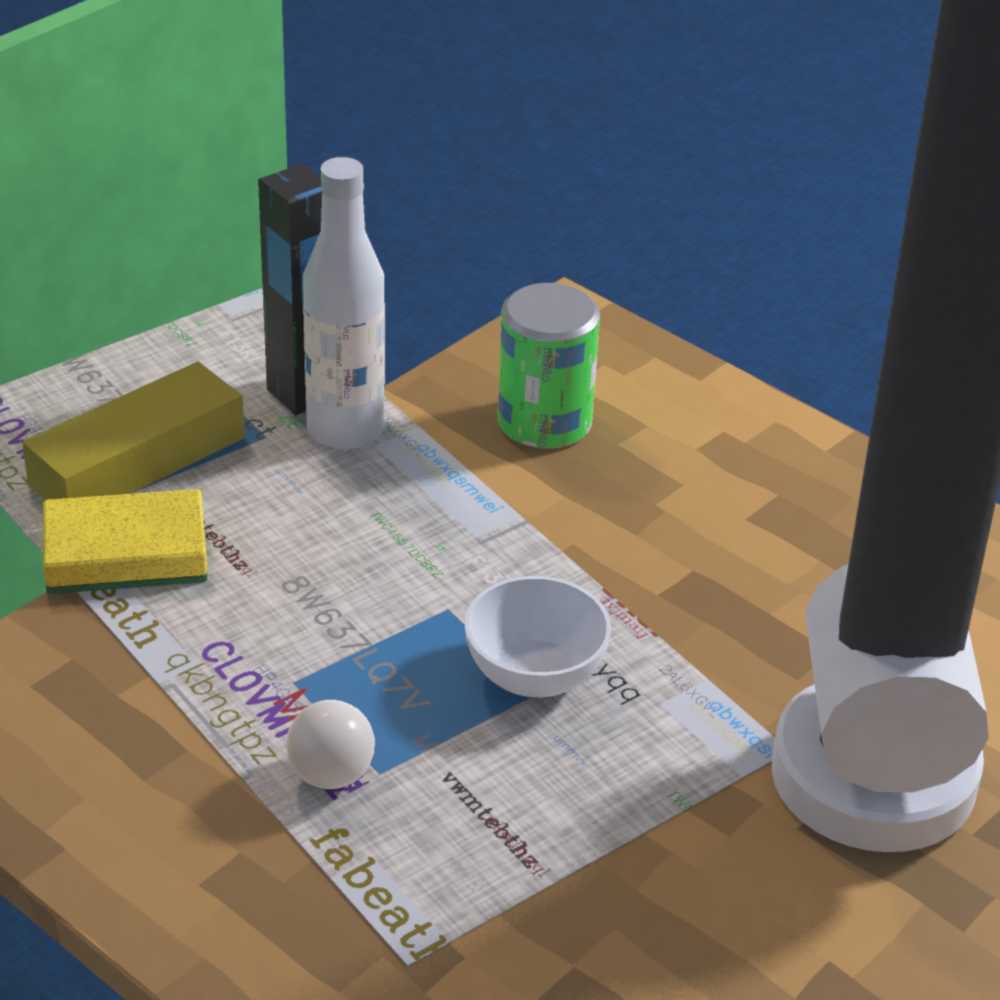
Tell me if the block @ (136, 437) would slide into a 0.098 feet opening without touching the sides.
Nope.
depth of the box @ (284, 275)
6 feet.
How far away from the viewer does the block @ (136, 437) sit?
5 feet.
